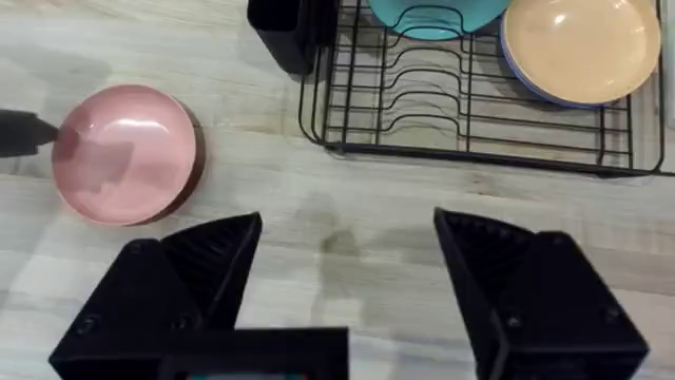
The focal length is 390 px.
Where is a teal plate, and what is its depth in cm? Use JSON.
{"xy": [431, 16], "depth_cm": 48.3}
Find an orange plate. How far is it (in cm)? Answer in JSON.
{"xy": [582, 46], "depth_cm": 46.5}
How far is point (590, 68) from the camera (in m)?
0.46
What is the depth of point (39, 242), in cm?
47.3
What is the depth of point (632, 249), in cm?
45.2
